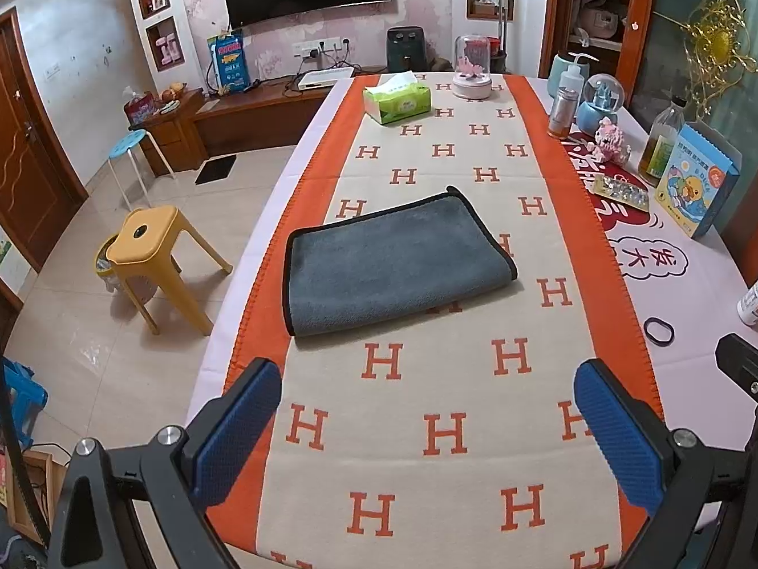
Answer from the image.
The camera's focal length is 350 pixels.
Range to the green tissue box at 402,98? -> ~28.7 in
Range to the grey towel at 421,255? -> ~18.8 in
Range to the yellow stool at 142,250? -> ~37.2 in
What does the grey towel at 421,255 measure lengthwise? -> ~11.5 in
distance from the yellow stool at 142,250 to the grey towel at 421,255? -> ~43.1 in
